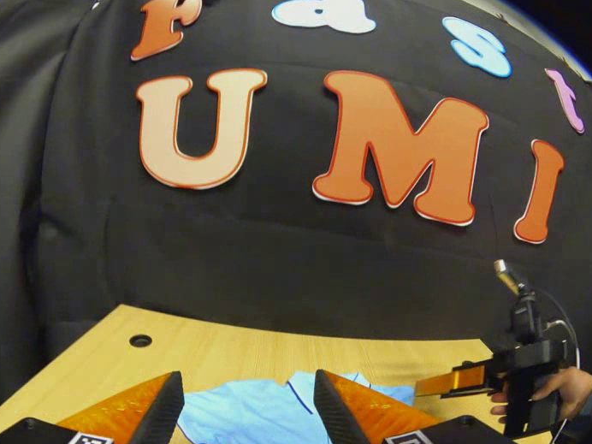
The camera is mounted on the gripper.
Relative to the camera, the spot at pixel (356,115) sits at a depth of 491mm.
From the viewpoint of this photo, the spot at pixel (241,224) is 575mm away.
Comparing the spot at pixel (403,78) with the spot at pixel (289,326), the nearer to the camera is the spot at pixel (403,78).
The z-distance from the camera to the spot at pixel (47,221) is 626mm.
